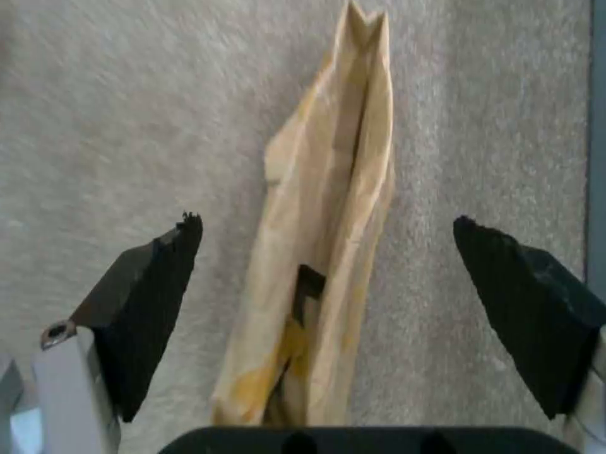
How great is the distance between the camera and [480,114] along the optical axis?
22.5 centimetres

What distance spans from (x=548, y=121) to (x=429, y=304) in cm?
14.9

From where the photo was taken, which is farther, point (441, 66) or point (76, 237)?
point (441, 66)

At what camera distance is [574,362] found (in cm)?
7.3

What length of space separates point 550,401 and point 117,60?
0.226 meters

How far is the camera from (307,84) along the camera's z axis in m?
0.199

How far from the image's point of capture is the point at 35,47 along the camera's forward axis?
0.555ft

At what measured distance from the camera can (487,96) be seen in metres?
0.228

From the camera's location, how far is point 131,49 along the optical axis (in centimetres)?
17.9

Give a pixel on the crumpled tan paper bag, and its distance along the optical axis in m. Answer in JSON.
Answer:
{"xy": [322, 272], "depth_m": 0.162}

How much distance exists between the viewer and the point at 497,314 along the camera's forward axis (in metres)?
0.100

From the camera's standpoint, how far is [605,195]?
21.3 cm

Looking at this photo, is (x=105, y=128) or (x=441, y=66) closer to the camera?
(x=105, y=128)

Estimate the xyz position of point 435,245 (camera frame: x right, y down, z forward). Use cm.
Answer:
(9.0, 0.9, 21.0)

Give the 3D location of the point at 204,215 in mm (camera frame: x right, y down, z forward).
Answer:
(-59, -5, 181)

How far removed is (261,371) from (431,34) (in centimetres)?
20.9

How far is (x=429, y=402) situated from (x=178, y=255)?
17.7cm

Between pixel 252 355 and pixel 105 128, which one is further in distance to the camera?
pixel 105 128
